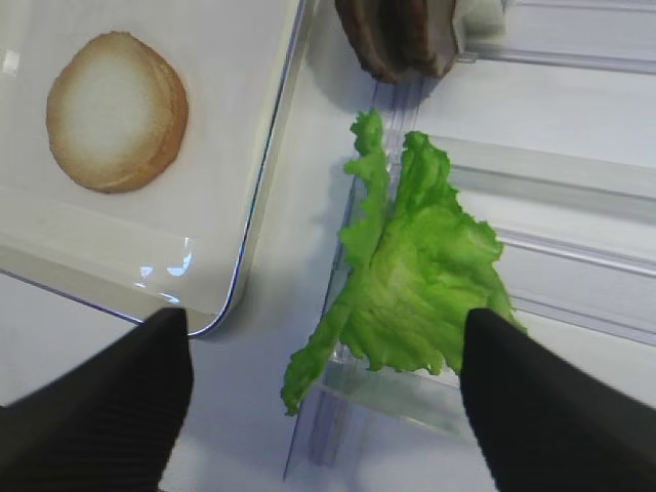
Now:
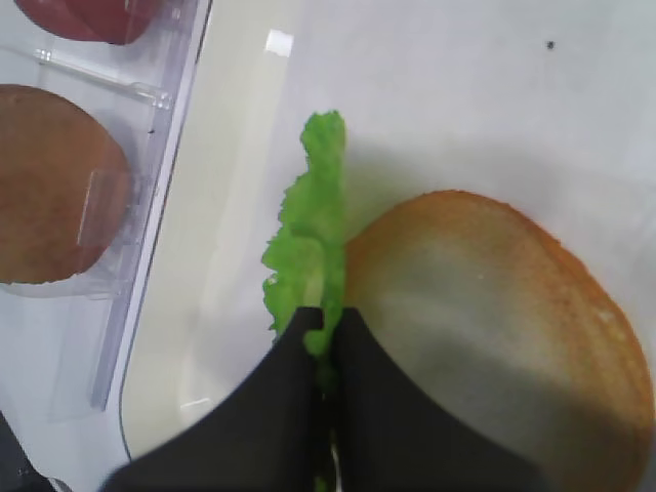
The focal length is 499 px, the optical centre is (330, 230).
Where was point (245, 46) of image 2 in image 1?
out of view
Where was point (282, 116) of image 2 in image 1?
[33, 22]
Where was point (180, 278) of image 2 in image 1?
out of view
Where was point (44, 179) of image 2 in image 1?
out of view
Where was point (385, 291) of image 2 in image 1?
[82, 82]
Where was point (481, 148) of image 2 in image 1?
[127, 20]
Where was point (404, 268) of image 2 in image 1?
[90, 69]
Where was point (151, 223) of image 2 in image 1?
out of view
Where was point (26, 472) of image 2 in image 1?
out of view
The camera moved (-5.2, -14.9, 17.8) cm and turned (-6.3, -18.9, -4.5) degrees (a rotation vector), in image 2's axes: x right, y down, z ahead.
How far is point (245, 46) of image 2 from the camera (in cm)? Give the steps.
Match in image 1: out of view, so can't triangulate
Estimated depth: about 19.9 cm
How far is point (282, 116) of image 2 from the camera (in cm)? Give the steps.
Match in image 1: (33, 22)
Lens distortion: small
With the camera's turn undone = (33, 22) rotated by (6.3, 18.9, 4.5) degrees = (233, -31)
Parallax in y = -31 - 116 = -147 px
Pixels from centre = -31 - 230 = -261 px
Depth = (focal length * move down - pixels from centre * move ahead) / parallax = (499 * (-14.9) - (-261) * 17.8) / (-147) = (-7435.1 - (-4645.8)) / (-147) = -2789.3 / (-147) = 19.0 cm
